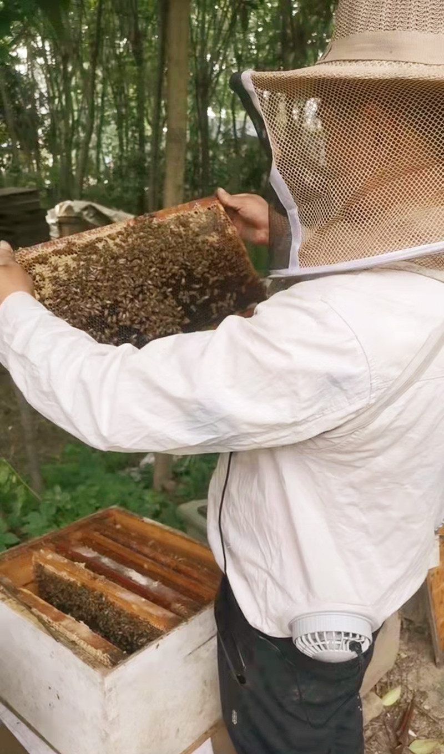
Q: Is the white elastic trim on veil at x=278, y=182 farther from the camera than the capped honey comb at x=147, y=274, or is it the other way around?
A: I think the capped honey comb.
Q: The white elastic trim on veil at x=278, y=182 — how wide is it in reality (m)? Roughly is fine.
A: My estimate is 0.02 m.
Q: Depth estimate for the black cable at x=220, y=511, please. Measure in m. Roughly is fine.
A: Around 1.61 m.
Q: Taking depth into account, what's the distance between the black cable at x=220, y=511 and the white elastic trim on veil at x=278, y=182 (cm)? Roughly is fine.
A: 54 cm or so.
